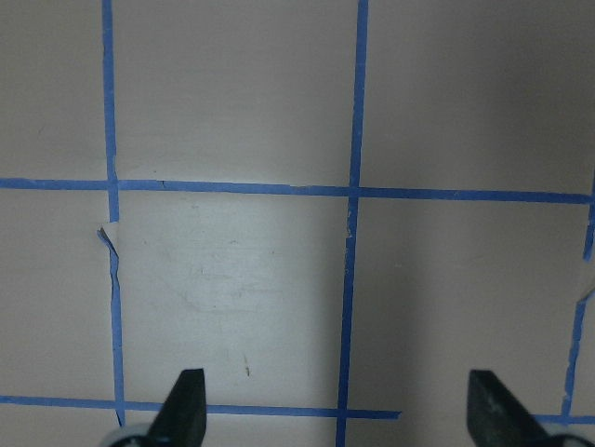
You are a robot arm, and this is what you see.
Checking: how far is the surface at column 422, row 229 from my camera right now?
Approximately 437 millimetres.
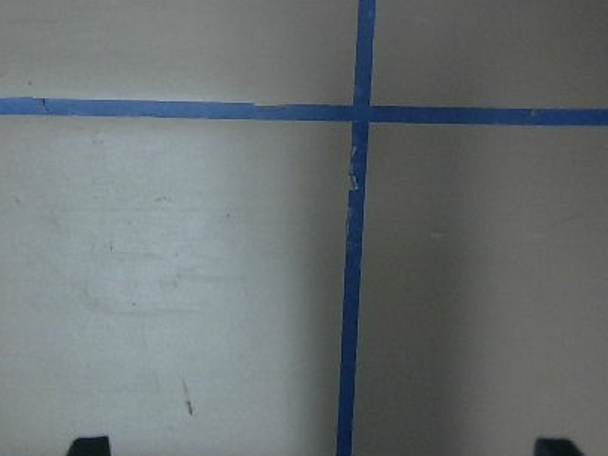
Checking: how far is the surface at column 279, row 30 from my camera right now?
Approximately 403 millimetres.
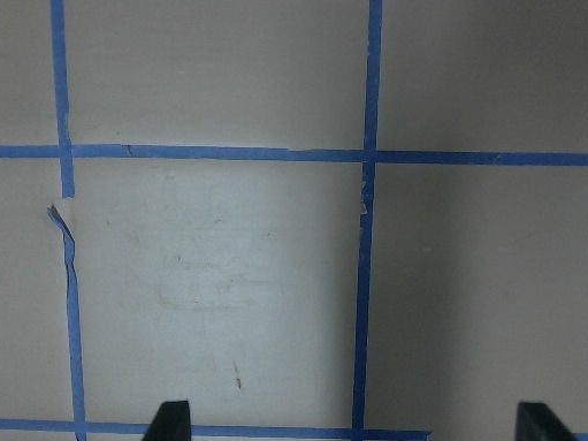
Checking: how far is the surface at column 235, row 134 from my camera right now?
Approximately 424 millimetres.
